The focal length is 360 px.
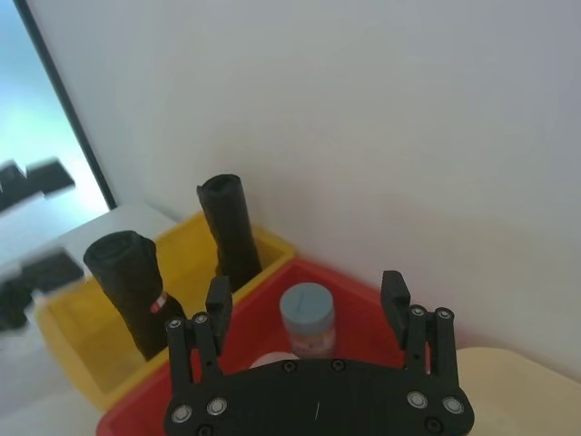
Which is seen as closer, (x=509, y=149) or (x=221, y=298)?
(x=221, y=298)

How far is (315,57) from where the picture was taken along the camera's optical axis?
28.6 cm

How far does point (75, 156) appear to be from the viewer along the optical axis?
2.659 feet

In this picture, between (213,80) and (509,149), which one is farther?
(213,80)

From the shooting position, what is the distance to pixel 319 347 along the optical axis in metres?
0.332

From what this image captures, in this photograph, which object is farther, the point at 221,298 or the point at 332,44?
the point at 332,44

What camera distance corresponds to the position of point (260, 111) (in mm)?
361

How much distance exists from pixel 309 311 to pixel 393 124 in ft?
0.572

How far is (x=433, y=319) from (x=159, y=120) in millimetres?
485

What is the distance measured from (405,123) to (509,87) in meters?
0.070

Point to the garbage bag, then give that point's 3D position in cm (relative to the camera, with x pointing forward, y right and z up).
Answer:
(132, 291), at (31.8, -14.3, -6.6)

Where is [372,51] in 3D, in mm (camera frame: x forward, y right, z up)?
(251, 57, 118)

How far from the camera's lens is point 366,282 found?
37.3 cm

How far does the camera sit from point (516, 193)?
0.749 feet

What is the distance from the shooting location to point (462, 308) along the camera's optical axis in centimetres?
30.1

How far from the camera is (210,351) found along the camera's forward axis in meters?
0.131

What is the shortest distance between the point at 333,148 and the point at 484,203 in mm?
132

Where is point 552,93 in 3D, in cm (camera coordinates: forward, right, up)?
(19.2, 14.1, 6.8)
